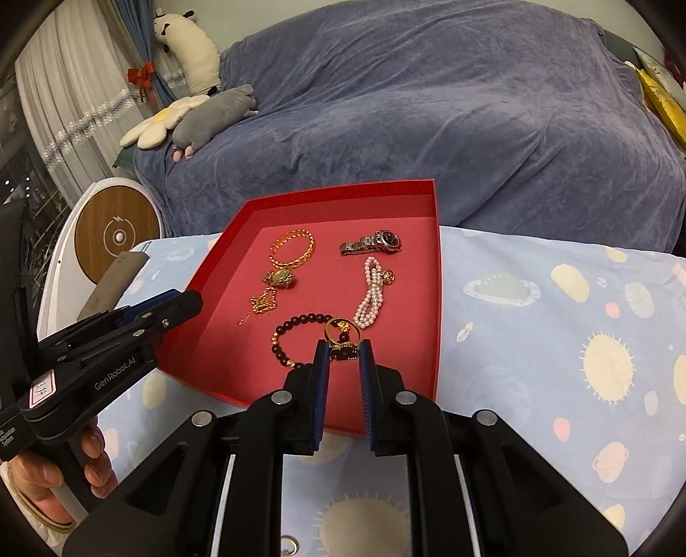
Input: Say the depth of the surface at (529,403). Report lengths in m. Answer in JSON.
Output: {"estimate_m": 0.137}
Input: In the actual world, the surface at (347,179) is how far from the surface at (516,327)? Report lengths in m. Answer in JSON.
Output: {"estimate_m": 0.615}
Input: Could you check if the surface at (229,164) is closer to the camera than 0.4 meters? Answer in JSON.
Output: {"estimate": false}
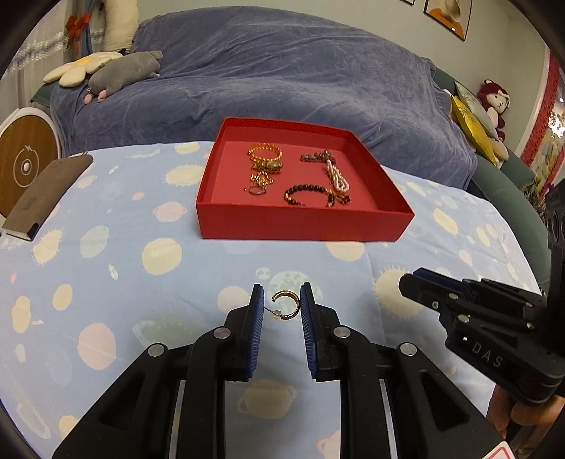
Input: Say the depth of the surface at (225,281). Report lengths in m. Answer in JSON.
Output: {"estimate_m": 0.193}
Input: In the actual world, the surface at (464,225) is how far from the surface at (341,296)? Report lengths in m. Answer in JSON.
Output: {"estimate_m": 0.356}
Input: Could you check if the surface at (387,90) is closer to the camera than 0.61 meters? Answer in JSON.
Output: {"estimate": false}
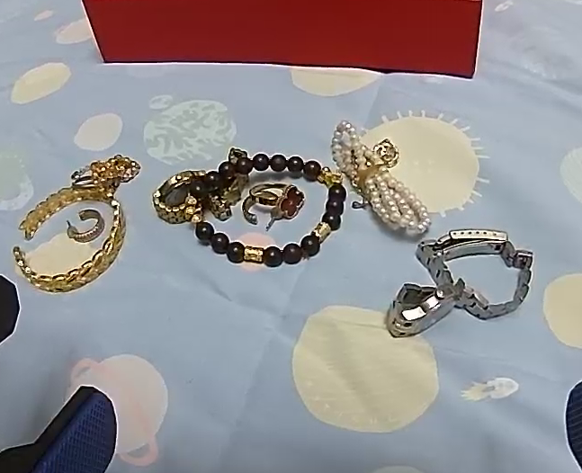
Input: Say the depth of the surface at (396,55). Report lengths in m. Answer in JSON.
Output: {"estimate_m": 0.294}
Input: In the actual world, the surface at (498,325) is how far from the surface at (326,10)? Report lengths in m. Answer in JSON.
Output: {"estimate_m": 0.187}
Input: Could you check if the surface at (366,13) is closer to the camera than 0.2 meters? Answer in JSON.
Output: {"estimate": false}
